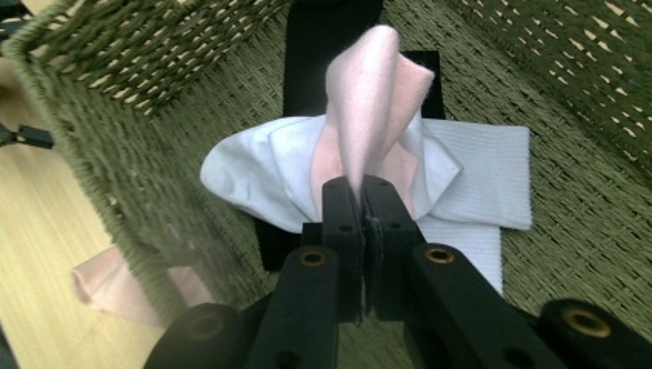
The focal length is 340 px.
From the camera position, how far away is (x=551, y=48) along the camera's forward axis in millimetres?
211

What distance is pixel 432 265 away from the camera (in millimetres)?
68

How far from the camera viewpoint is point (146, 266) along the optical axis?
0.14m

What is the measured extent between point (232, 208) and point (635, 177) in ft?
0.91

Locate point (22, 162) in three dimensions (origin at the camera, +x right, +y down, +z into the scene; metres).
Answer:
(-0.283, -0.020, 0.310)

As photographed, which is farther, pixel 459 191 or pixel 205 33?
pixel 205 33

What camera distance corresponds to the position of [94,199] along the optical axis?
0.15 m

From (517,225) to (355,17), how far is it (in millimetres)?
182

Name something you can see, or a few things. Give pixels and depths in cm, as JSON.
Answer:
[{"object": "pink cloth", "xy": [362, 116], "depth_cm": 11.7}]

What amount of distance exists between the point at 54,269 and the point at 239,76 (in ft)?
0.75

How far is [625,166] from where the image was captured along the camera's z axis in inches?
8.50

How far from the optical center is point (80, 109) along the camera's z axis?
19.1 cm

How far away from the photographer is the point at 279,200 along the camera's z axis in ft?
0.74

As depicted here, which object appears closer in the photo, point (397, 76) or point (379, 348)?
point (397, 76)

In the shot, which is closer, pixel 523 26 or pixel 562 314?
pixel 562 314

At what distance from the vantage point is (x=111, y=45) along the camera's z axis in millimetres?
211

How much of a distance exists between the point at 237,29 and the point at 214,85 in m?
0.05

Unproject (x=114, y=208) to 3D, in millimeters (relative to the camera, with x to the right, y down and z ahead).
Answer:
(-97, 11, 154)
